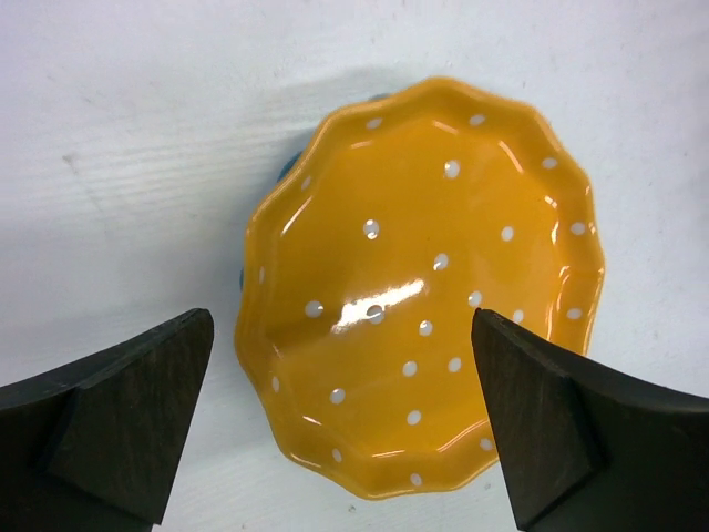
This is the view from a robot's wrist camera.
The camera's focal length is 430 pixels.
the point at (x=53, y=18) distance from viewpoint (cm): 17.2
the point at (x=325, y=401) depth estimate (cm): 19.6
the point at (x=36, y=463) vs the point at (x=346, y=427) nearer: point at (x=36, y=463)
